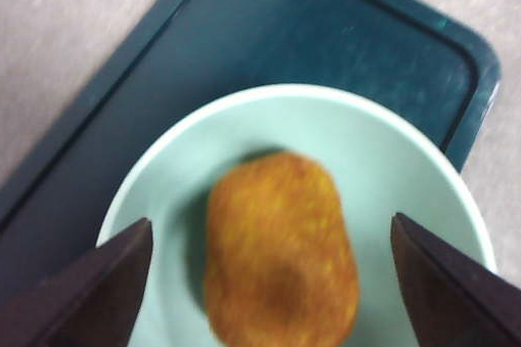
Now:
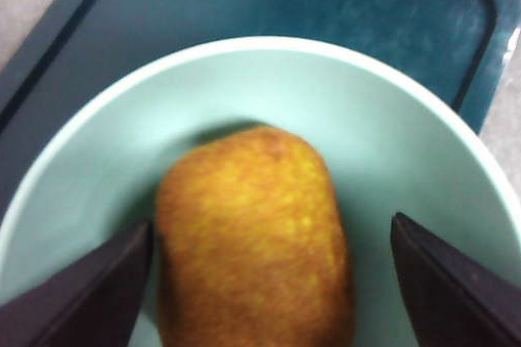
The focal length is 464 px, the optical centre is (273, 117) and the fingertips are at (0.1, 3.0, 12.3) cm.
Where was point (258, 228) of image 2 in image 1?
[288, 227]
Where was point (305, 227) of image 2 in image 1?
[323, 227]
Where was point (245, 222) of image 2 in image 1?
[278, 223]
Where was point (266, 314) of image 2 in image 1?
[294, 292]
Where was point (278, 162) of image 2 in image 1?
[303, 179]
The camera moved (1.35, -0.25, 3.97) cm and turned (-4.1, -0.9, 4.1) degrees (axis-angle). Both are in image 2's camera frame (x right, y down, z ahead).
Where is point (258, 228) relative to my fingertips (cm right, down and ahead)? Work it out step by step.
In image 1: (288, 227)
Lens distortion: small
Without the rotation = (288, 227) rotated by (4.1, 0.9, -4.1) degrees = (302, 191)
Shift in x = 302 - 258 = 44 px
Pixels from centre = 302 - 273 = 29 px
Depth = (focal length * move right - pixels from centre * move ahead) / shift = (464 * 1.35 - 29 * 3.97) / 44 = (626.4 - 115.13) / 44 = 511.27 / 44 = 11.6 cm
Right of the camera = (x - centre x) * depth / focal length = (258 - 273) * 11.6 / 464 = -0.4 cm
Down from the camera = (y - centre y) * depth / focal length = (228 - 117) * 11.6 / 464 = 2.8 cm
From the fingertips = (right, down, depth) - fingertips = (-0.4, 2.8, 11.6) - (0.1, 3.0, 12.3) = (-0.5, -0.2, -0.7) cm
Would closing now pinch that exact spot? yes
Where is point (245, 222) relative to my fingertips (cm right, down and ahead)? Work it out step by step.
In image 1: (278, 223)
Lens distortion: small
Without the rotation = (278, 223) rotated by (4.1, 0.9, -4.1) degrees = (291, 188)
Shift in x = 291 - 245 = 46 px
Pixels from centre = 291 - 273 = 18 px
Depth = (focal length * move right - pixels from centre * move ahead) / shift = (464 * 1.35 - 18 * 3.97) / 46 = (626.4 - 71.46) / 46 = 554.94 / 46 = 12.1 cm
Right of the camera = (x - centre x) * depth / focal length = (245 - 273) * 12.1 / 464 = -0.7 cm
Down from the camera = (y - centre y) * depth / focal length = (222 - 117) * 12.1 / 464 = 2.7 cm
From the fingertips = (right, down, depth) - fingertips = (-0.7, 2.7, 12.1) - (0.1, 3.0, 12.3) = (-0.8, -0.3, -0.2) cm
Would closing now pinch that exact spot? yes
